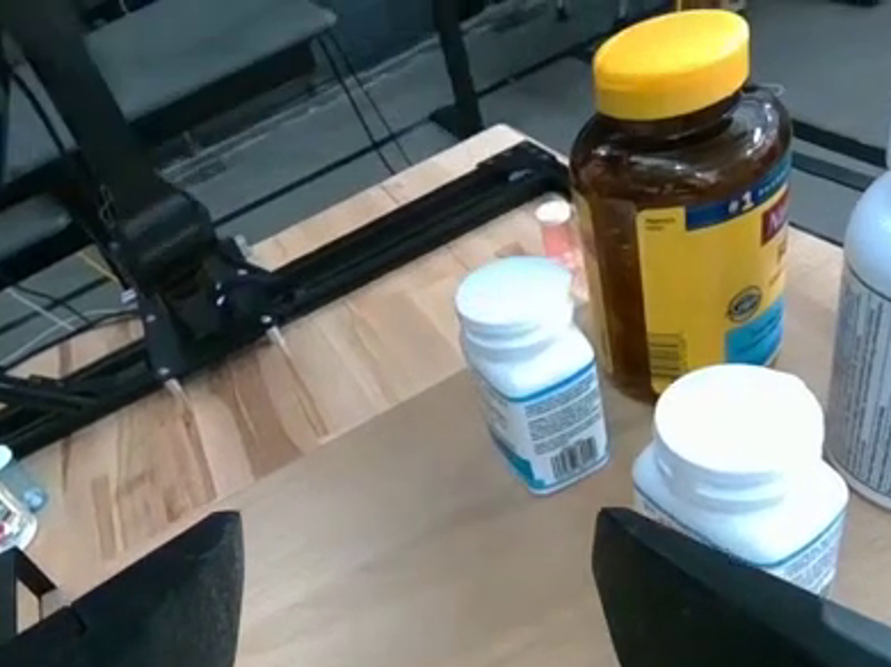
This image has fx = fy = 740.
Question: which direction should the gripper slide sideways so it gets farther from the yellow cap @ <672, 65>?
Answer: left

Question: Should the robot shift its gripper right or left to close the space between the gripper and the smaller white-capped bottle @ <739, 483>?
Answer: right

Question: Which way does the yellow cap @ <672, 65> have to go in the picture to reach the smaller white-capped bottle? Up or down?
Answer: down

